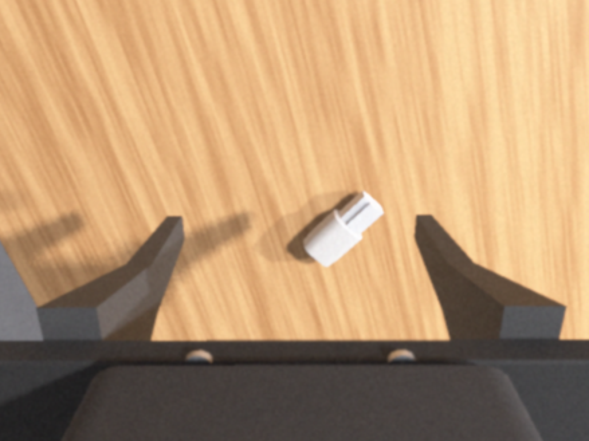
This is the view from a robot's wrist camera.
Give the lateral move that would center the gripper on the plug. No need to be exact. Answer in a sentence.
Laterally, the plug lies away from the gripper tips by 19mm right.
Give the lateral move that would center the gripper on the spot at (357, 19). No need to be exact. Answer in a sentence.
Laterally, the spot at (357, 19) lies away from the gripper tips by 23mm right.
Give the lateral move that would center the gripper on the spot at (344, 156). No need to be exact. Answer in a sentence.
Laterally, the spot at (344, 156) lies away from the gripper tips by 20mm right.
